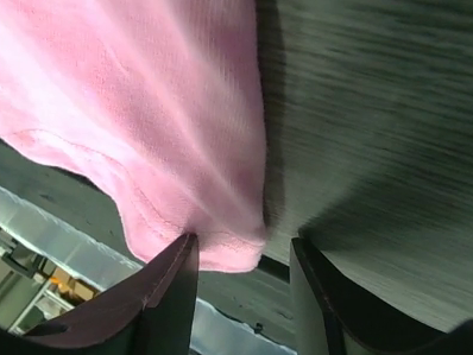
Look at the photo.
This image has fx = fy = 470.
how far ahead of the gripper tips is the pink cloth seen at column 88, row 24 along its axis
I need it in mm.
10 millimetres

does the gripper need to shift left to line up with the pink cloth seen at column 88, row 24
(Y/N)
Y

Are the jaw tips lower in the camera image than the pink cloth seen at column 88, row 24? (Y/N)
Y

